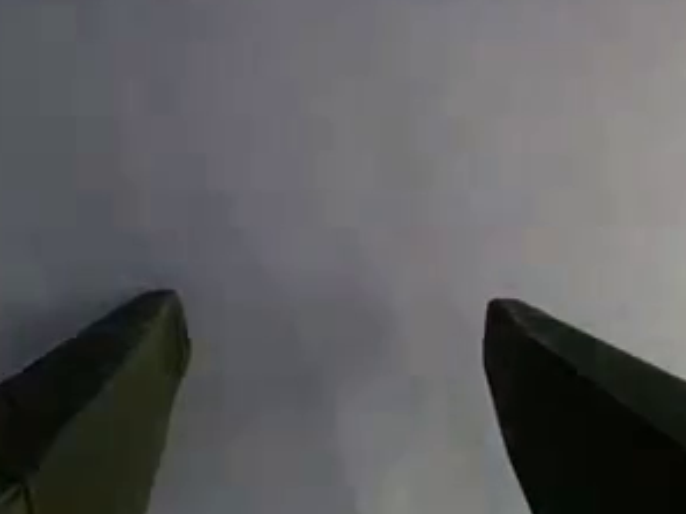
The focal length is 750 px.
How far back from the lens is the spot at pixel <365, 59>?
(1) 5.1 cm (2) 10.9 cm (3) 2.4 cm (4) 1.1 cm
2

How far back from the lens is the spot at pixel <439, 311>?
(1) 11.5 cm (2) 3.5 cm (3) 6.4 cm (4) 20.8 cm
1

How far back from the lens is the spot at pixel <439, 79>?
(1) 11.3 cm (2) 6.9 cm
1

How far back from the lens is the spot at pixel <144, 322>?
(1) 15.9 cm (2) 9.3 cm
2

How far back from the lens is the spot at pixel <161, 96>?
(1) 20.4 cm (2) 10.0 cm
2

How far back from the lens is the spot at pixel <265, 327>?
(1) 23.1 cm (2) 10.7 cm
2

